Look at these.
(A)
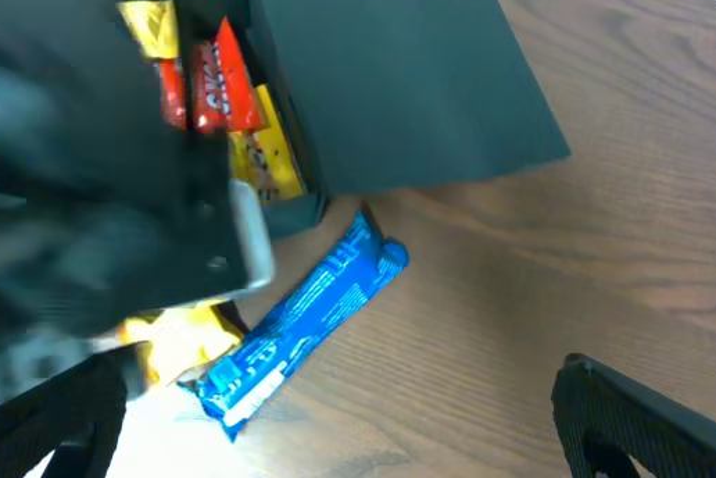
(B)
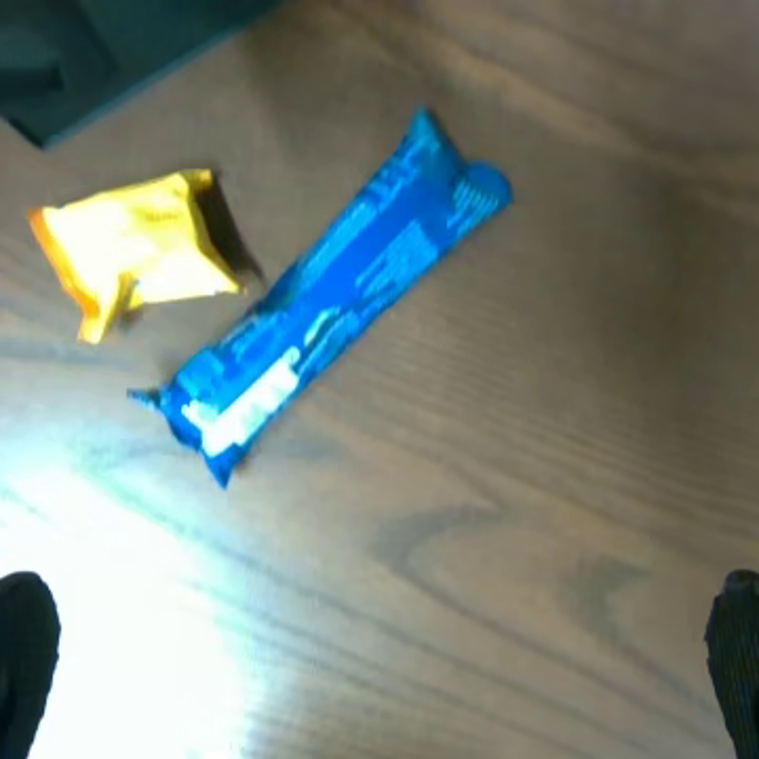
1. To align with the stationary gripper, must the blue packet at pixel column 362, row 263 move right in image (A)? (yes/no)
No.
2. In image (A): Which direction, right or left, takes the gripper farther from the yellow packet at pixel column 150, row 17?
Right.
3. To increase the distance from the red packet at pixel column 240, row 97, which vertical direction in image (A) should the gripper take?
Down.
